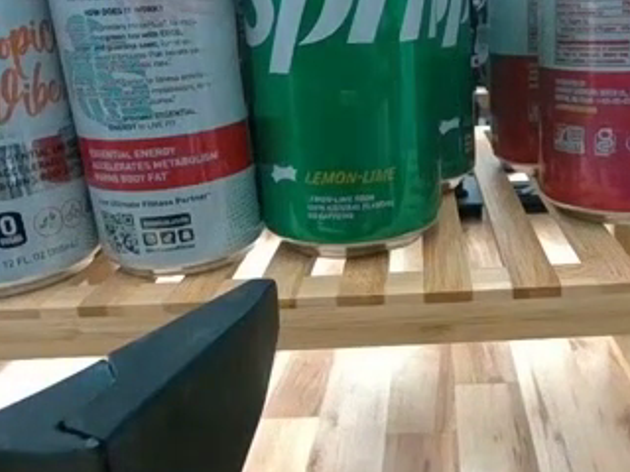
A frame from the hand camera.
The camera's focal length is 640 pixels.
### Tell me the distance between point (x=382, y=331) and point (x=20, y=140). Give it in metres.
0.127 metres

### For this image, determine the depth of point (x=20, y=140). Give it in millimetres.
214 millimetres

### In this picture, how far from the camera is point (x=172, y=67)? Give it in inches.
7.9 inches

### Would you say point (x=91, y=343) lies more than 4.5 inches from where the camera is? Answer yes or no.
Yes

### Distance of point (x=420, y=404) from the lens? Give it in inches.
16.6 inches

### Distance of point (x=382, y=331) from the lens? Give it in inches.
8.0 inches

